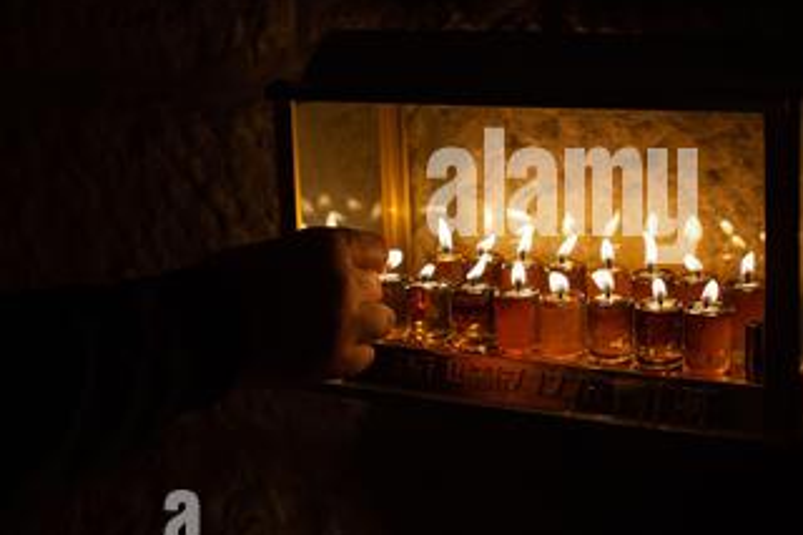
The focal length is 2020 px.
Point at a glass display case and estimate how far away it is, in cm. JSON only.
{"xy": [593, 219], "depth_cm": 145.9}
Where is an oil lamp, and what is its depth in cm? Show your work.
Pixel: (746, 300)
Edges: (741, 357), (751, 252)
Size in the image = sqrt((751 - 741)^2 + (357 - 252)^2) = 105 px
Actual size: about 7.2 cm
Distance = focal length * actual size / size in the image = 2020 * 7.2 / 105 = 138.5 cm
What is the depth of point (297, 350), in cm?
128.9
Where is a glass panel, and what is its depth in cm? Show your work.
Pixel: (553, 204)
Edges: (297, 164), (759, 264)
Size in the image = sqrt((759 - 297)^2 + (264 - 164)^2) = 473 px
Actual size: about 34.2 cm
Distance = focal length * actual size / size in the image = 2020 * 34.2 / 473 = 146.1 cm
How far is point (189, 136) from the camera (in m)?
1.604
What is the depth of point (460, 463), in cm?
155.5
